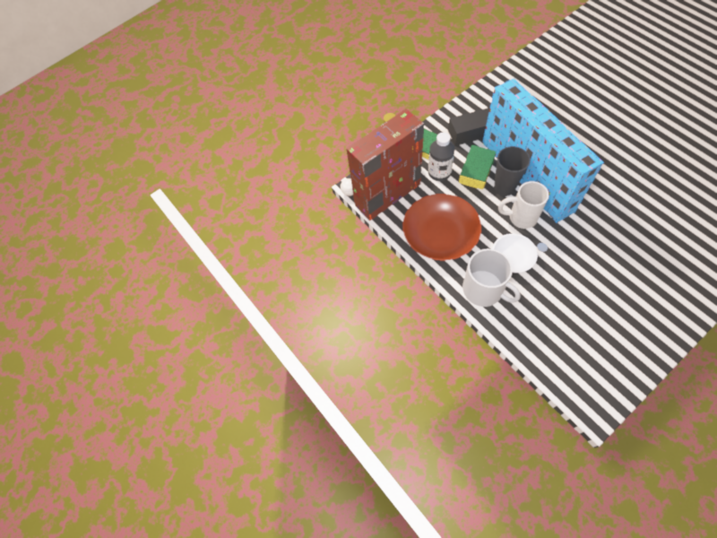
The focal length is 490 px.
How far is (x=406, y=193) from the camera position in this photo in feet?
4.075

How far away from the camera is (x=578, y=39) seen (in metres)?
1.444

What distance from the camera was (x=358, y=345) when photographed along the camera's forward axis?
79.50 inches

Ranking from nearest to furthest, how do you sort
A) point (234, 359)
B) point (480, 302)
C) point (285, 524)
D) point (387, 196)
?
point (480, 302) < point (387, 196) < point (285, 524) < point (234, 359)

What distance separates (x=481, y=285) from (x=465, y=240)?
0.606 feet

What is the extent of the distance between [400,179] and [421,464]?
3.697 feet

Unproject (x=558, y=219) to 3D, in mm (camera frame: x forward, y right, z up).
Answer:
(1163, 472, 117)

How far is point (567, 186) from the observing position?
3.517 ft

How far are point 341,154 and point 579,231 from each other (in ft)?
4.974

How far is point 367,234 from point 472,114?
102.8 centimetres

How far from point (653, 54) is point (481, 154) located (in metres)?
0.635

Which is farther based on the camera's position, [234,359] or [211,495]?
[234,359]

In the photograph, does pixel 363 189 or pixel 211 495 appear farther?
pixel 211 495

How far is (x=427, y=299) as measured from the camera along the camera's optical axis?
2.087m

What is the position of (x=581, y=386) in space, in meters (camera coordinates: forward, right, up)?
(1.007, 0.454, -0.240)

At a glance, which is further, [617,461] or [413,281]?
[413,281]

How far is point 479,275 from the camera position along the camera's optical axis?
1.130 m

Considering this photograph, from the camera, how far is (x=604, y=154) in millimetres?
1257

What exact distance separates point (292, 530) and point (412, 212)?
1240 mm

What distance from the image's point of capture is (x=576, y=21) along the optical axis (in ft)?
4.852

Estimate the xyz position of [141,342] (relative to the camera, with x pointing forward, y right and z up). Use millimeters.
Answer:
(2099, -924, -314)

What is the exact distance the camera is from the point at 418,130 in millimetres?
1066

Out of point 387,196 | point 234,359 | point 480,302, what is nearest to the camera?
point 480,302
